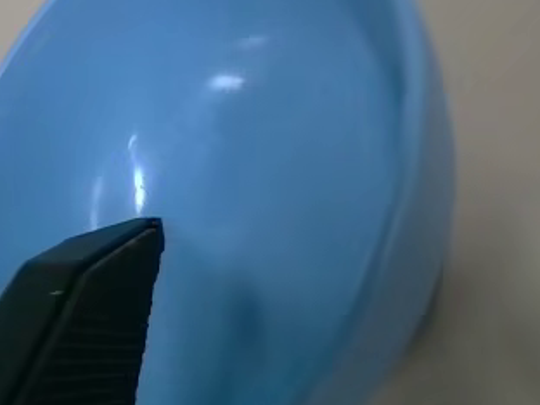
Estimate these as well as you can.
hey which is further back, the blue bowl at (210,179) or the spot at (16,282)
The more distant is the blue bowl at (210,179).
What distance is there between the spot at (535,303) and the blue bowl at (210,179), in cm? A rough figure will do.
Just about 9 cm.
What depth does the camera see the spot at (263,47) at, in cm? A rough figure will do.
Looks like 17 cm.
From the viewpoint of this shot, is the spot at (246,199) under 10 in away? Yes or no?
Yes
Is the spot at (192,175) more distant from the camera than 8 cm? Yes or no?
Yes
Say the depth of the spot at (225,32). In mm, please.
Roughly 177 mm from the viewpoint.
